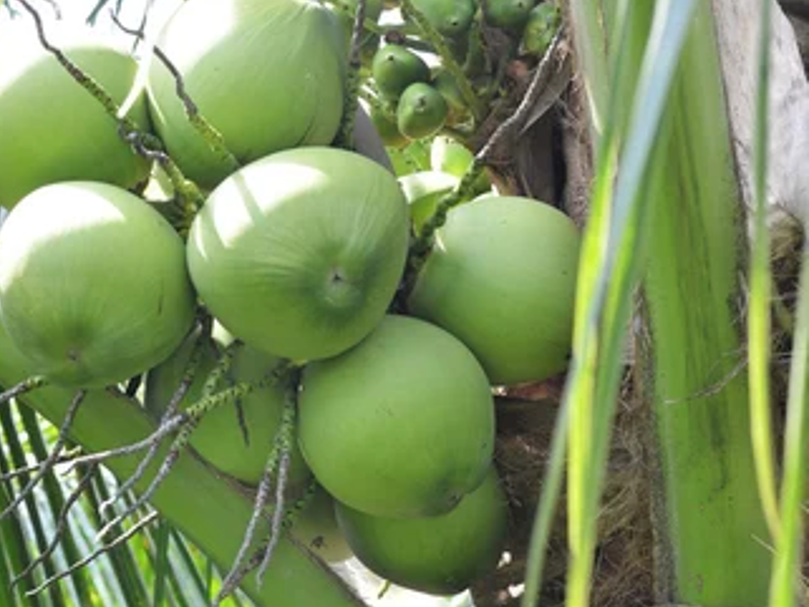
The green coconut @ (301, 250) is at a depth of 233 centimetres.
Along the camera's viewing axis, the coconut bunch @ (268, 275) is 233 centimetres out.
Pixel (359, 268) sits 235 centimetres from the camera.
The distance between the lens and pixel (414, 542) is 253 centimetres.
